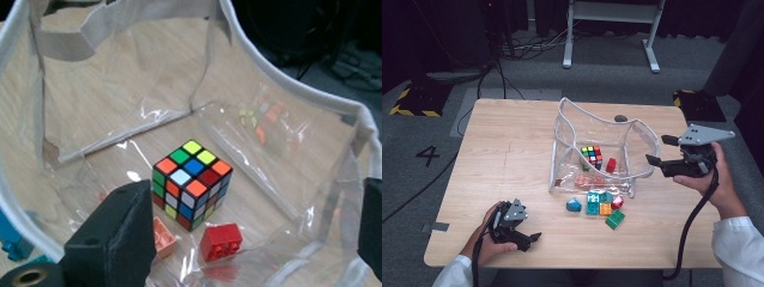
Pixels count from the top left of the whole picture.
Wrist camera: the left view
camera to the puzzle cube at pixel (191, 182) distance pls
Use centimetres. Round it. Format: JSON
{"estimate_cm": 31}

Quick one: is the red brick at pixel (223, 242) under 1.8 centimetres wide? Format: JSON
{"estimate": false}

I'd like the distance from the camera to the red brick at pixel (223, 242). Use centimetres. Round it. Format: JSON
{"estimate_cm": 31}

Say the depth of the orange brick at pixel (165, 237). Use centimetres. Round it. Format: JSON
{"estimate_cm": 32}

